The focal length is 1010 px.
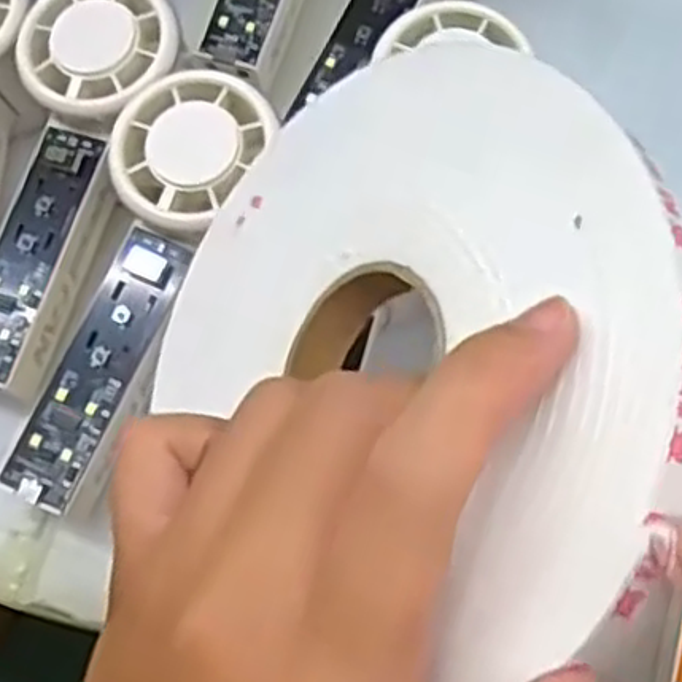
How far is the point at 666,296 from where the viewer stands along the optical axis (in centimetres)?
16.7

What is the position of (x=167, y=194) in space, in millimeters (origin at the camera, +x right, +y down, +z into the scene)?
(-57, -48, 328)

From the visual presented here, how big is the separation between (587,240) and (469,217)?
29mm

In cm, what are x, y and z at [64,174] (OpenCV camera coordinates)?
(-9.8, -5.9, 35.5)

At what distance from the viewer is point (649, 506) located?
0.530 ft

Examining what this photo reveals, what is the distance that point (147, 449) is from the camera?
0.701 ft

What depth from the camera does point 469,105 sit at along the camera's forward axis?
0.21 m

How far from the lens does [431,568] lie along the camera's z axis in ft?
0.54

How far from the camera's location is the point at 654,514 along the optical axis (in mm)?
162

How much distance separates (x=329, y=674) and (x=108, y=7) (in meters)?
0.26

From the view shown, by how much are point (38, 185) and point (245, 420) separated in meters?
0.19

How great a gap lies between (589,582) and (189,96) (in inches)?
9.12

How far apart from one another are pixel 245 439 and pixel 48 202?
0.610ft

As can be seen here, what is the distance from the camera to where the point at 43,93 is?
1.148 feet

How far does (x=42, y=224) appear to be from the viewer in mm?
352

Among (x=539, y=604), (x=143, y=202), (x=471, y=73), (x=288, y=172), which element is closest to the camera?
(x=539, y=604)

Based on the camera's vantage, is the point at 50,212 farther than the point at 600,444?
Yes

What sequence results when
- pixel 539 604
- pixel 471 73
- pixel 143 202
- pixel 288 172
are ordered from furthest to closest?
pixel 143 202 > pixel 288 172 > pixel 471 73 > pixel 539 604

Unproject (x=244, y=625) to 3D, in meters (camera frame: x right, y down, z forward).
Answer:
(-0.016, 0.047, 0.174)

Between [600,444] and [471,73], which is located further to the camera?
[471,73]

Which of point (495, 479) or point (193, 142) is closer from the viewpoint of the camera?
point (495, 479)

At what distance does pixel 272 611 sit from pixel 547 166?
9.5 centimetres

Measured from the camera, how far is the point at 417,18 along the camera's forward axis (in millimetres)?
342
